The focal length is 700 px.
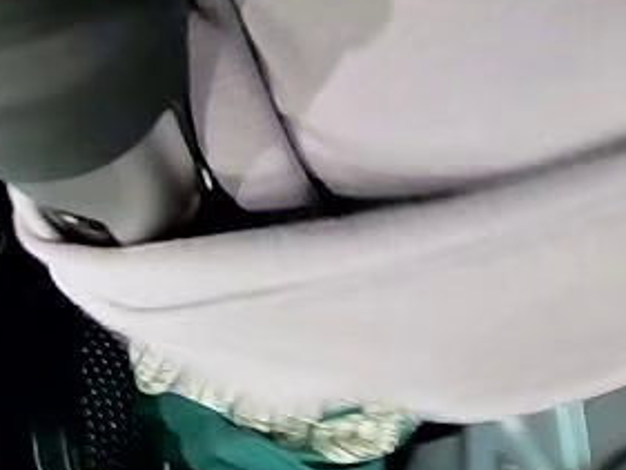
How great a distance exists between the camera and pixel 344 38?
0.266ft

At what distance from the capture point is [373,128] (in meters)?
0.085

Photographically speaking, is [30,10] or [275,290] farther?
[275,290]

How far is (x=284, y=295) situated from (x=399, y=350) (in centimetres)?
2.5

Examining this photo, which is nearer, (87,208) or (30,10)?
(30,10)

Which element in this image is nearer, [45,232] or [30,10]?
[30,10]

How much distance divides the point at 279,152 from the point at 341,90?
0.035 feet

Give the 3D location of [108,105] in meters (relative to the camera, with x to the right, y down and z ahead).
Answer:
(-0.021, -0.013, 0.071)

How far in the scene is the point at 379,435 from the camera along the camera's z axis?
317 mm

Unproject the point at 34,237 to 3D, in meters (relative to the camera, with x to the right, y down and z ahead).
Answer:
(-0.035, 0.000, 0.089)

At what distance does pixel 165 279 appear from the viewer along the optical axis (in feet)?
0.286

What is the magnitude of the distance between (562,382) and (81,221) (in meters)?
0.089

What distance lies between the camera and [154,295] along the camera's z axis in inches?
3.47

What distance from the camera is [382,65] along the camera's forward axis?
8.3 centimetres

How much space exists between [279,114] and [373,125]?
1.2 cm

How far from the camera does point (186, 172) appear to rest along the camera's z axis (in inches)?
3.30

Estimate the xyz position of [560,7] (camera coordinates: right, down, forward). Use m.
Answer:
(0.031, -0.029, 0.087)

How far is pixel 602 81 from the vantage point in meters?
0.090

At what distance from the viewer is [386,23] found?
0.267ft

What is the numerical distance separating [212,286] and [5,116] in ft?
0.103
